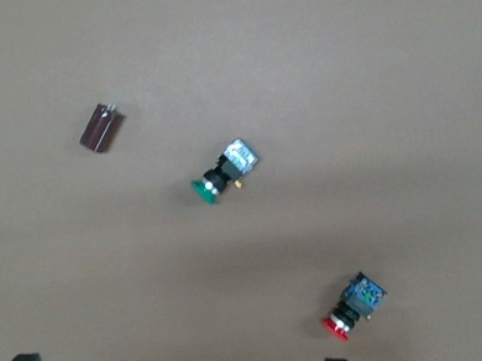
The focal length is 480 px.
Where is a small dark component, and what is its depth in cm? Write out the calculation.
Position in the image: (106, 120)
Opposite edges: (91, 149), (113, 105)
Size in the image = √((113 − 91)² + (149 − 105)²) = 49 px
Actual size ≈ 5.6 cm
Distance = focal length × actual size / size in the image = 480 × 5.6 / 49 = 54.9 cm
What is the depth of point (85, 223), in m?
0.584
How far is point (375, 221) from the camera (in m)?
0.566
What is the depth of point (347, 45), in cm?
53.9
